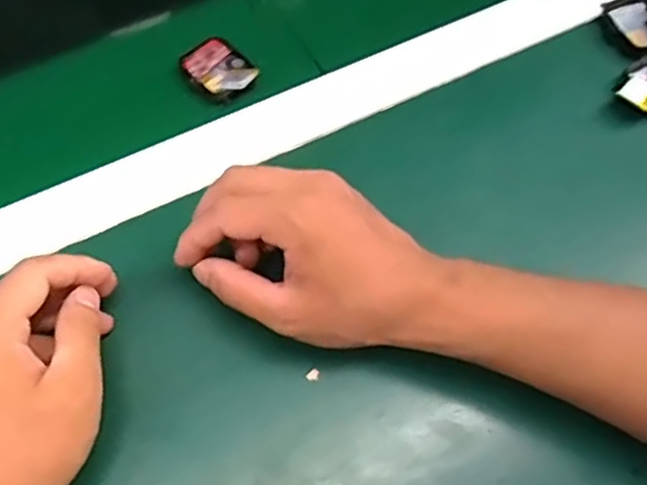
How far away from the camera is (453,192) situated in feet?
1.443

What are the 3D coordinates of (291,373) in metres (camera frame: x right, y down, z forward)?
(-0.018, 0.071, 0.366)

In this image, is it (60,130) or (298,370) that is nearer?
(298,370)

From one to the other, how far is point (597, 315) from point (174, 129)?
39.0 cm

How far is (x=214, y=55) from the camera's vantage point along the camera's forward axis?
454mm

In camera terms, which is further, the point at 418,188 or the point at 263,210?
the point at 418,188

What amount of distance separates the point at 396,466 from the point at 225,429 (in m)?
0.089

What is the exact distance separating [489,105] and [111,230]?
24.8cm

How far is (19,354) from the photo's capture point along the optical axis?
10.86 inches

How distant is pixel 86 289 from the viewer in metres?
0.329

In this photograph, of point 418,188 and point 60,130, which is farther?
point 60,130

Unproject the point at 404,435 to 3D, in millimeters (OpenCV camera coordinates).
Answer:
(41, 100, 355)

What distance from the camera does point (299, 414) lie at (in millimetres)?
354

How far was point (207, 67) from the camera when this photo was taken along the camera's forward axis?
45.0 centimetres

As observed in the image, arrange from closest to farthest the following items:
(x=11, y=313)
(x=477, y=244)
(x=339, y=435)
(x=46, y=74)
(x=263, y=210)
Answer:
1. (x=11, y=313)
2. (x=263, y=210)
3. (x=339, y=435)
4. (x=477, y=244)
5. (x=46, y=74)

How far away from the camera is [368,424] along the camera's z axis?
35.6 centimetres

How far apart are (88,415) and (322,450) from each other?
4.77 inches

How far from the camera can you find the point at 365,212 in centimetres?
33.9

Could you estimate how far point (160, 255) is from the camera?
385 millimetres

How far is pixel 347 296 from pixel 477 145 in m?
0.173

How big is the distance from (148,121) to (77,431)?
365 millimetres

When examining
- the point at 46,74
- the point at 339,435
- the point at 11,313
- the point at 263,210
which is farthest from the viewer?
the point at 46,74

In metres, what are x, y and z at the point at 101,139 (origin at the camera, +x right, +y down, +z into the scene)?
(-0.195, -0.090, 0.592)
